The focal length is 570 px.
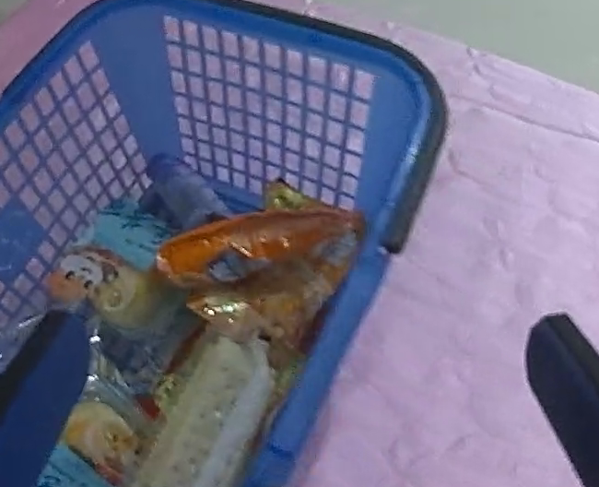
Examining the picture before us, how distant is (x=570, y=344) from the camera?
0.308 ft

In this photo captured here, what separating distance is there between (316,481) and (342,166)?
155 millimetres

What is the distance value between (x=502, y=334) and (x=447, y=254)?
2.22 inches

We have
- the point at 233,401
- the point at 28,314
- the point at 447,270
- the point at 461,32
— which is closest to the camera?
the point at 233,401

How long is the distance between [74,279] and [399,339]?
0.169m

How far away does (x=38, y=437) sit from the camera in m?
0.088

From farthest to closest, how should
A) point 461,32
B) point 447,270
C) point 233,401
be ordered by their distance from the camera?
point 461,32, point 447,270, point 233,401

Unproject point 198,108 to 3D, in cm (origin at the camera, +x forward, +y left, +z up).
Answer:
(28.8, 5.4, 7.0)

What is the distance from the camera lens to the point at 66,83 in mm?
247

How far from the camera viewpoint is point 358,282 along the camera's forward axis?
0.563ft

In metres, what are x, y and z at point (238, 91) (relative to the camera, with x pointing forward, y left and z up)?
(0.267, 0.030, 0.073)

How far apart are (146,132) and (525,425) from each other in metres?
0.260

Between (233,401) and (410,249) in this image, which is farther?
(410,249)

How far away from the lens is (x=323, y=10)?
0.418m

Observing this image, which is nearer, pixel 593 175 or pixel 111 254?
pixel 111 254

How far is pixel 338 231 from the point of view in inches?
10.18

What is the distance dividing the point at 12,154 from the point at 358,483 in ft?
0.731

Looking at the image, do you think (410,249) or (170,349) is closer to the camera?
(170,349)

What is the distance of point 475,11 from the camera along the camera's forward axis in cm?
105.6

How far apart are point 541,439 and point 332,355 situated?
0.545 feet

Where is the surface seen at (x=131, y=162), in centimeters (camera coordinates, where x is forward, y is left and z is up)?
(30.9, 9.6, 4.4)

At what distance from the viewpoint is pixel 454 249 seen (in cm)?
31.5

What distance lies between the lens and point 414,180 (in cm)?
18.9
